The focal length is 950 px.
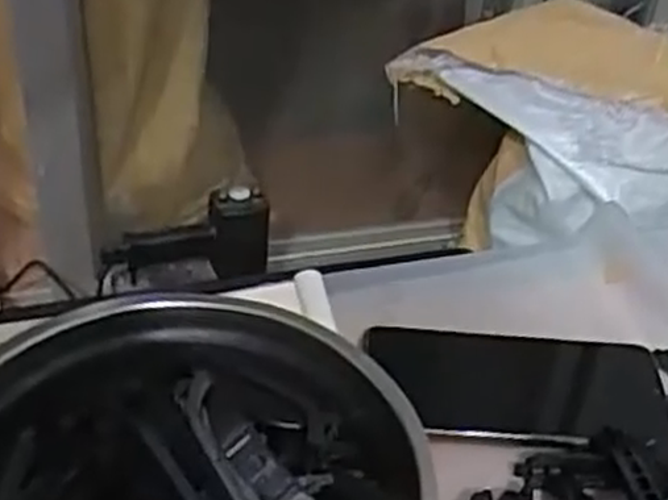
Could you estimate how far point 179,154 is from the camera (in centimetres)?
141.3

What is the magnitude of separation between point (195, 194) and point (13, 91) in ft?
0.89

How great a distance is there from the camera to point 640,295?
23.03 inches

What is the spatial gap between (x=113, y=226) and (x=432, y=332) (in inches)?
34.87

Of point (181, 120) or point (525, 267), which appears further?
point (181, 120)

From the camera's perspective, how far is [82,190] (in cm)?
134.7

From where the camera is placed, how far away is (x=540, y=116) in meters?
1.18

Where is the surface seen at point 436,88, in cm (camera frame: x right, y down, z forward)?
(13.4, -21.0, 123.2)

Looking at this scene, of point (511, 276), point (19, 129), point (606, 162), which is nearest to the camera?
point (511, 276)

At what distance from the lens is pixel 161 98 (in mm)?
1398

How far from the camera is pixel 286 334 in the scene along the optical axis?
1.504 feet

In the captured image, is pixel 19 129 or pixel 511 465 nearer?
pixel 511 465

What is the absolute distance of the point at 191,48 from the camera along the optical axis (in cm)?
138.7

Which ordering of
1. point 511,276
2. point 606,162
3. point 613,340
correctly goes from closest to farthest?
point 613,340 < point 511,276 < point 606,162

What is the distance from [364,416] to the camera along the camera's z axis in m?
0.44

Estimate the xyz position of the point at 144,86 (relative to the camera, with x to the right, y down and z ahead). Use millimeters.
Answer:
(-267, -233, 1398)

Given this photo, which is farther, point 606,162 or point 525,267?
point 606,162

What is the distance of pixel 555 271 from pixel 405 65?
655 millimetres

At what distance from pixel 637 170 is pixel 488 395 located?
2.174ft

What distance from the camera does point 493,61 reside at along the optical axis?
1154mm

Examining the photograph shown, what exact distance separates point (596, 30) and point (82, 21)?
0.66 m

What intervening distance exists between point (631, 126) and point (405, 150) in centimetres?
41.2

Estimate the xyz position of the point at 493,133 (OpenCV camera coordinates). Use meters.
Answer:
(0.214, -0.156, 1.260)
